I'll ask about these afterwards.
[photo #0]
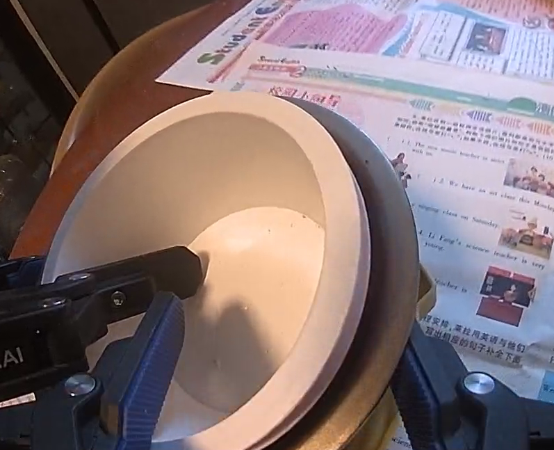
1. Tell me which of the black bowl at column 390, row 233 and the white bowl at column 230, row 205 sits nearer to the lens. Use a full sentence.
Between the black bowl at column 390, row 233 and the white bowl at column 230, row 205, the one closer to the camera is the black bowl.
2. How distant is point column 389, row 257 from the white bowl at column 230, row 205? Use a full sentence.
The Euclidean distance from the white bowl at column 230, row 205 to point column 389, row 257 measures 0.078 m.
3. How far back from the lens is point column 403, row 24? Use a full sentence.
The camera is separated from point column 403, row 24 by 0.324 m.
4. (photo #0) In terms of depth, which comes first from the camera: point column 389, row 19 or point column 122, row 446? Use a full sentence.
Between point column 389, row 19 and point column 122, row 446, the one more in the foreground is point column 122, row 446.
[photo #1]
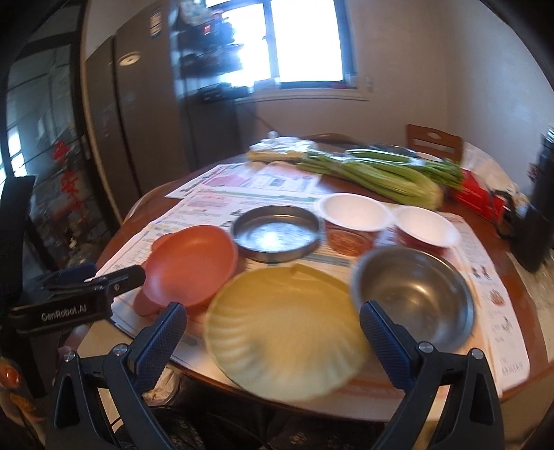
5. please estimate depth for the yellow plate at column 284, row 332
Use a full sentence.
From the viewpoint of this photo, the yellow plate at column 284, row 332 is 0.191 m away.
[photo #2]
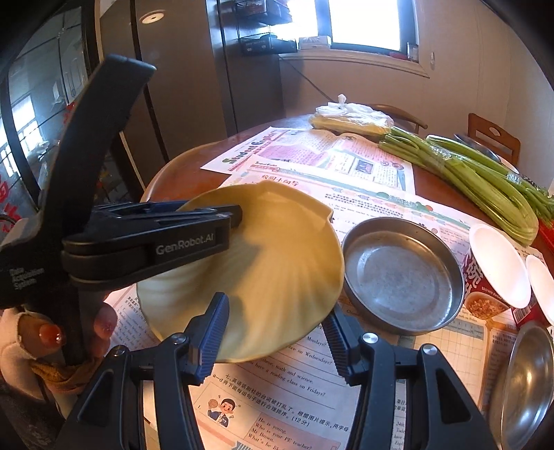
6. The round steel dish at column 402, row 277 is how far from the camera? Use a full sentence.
Along the camera's viewing axis, the round steel dish at column 402, row 277 is 0.183 m out.
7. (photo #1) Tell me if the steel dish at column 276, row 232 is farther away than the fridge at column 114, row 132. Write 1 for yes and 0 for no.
0
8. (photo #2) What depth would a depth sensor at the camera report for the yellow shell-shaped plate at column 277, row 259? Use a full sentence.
The depth of the yellow shell-shaped plate at column 277, row 259 is 0.145 m.
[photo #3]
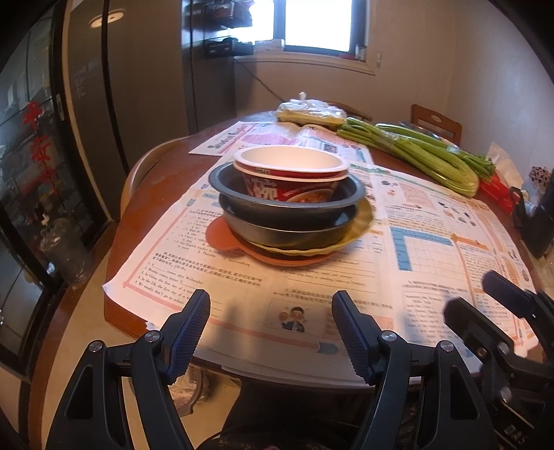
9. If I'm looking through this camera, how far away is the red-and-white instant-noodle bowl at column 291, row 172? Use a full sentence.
The camera sees the red-and-white instant-noodle bowl at column 291, row 172 at a depth of 0.151 m.
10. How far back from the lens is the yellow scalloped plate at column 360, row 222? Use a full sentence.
Relative to the camera, the yellow scalloped plate at column 360, row 222 sits at a depth of 0.175 m.
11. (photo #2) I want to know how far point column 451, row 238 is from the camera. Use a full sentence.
The camera is separated from point column 451, row 238 by 0.206 m.
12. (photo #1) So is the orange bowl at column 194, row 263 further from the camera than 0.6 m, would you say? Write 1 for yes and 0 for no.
0
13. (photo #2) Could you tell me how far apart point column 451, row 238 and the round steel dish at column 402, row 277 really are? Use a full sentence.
The real-world distance between point column 451, row 238 and the round steel dish at column 402, row 277 is approximately 0.113 m.
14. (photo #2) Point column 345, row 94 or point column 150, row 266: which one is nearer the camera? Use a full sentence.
Point column 345, row 94 and point column 150, row 266 differ in depth, and the closer of them is point column 150, row 266.
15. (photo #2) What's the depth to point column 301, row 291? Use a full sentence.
The estimated depth of point column 301, row 291 from the camera is 0.121 m.
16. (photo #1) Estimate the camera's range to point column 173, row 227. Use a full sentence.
The distance from the camera to point column 173, row 227 comes out to 0.372 m.
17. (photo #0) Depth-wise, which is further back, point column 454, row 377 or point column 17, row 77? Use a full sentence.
Given point column 454, row 377 and point column 17, row 77, the farther one from the lens is point column 17, row 77.
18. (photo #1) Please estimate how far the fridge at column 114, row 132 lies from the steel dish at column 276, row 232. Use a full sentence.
In the real scene, the fridge at column 114, row 132 and the steel dish at column 276, row 232 are separated by 1.354 m, point to point.
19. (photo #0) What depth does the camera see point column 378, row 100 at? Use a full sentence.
The range from the camera to point column 378, row 100 is 0.277 m.
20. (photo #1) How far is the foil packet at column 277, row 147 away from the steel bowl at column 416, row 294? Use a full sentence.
The direct distance between the foil packet at column 277, row 147 and the steel bowl at column 416, row 294 works out to 0.584 m.
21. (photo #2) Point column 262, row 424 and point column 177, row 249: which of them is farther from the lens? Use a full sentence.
Ranking point column 262, row 424 and point column 177, row 249 by depth, the farther comes out as point column 262, row 424.
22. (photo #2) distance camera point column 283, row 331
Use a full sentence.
The camera is separated from point column 283, row 331 by 0.104 m.
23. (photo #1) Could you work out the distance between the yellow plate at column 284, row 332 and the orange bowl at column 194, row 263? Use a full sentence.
Going straight from the yellow plate at column 284, row 332 to the orange bowl at column 194, row 263 covers 0.159 m.
